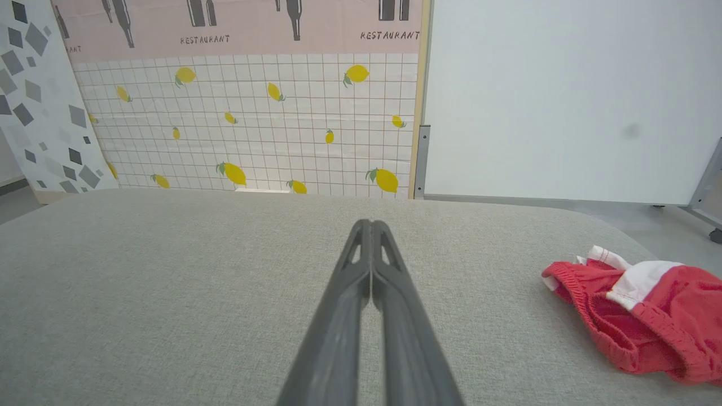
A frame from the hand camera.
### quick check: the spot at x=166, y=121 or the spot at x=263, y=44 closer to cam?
The spot at x=263, y=44 is closer to the camera.

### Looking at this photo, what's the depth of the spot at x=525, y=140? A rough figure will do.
Roughly 101 cm.

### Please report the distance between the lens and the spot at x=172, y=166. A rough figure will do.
Depth: 109 cm.

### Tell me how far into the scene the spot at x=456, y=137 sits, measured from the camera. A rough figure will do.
104 cm from the camera.

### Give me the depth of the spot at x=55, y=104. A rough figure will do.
Looks like 103 cm.

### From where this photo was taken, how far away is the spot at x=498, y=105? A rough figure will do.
The depth is 97 cm.

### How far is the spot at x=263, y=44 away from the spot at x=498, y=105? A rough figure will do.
roughly 81 cm

